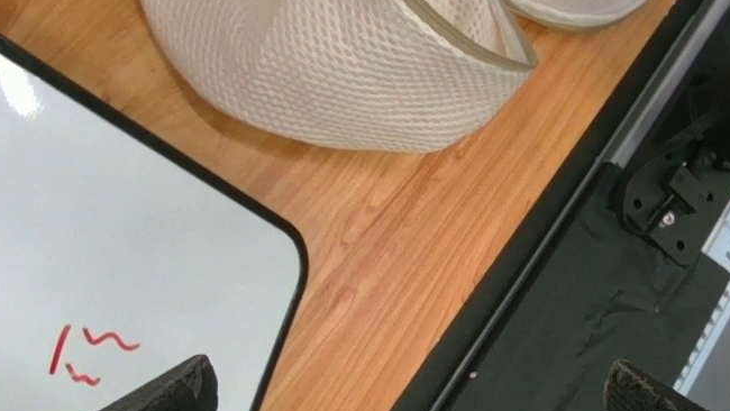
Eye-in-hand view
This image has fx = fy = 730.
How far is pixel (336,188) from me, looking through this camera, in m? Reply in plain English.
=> The camera is separated from pixel (336,188) by 0.393 m.
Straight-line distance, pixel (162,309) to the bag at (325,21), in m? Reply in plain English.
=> Pixel (162,309) and the bag at (325,21) sit about 0.133 m from each other.
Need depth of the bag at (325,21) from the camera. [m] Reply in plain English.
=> From the lens, the bag at (325,21) is about 0.305 m away.
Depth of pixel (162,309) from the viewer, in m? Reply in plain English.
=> The camera sees pixel (162,309) at a depth of 0.293 m.
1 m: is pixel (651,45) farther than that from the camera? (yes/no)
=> no
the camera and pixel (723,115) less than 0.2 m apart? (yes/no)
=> no
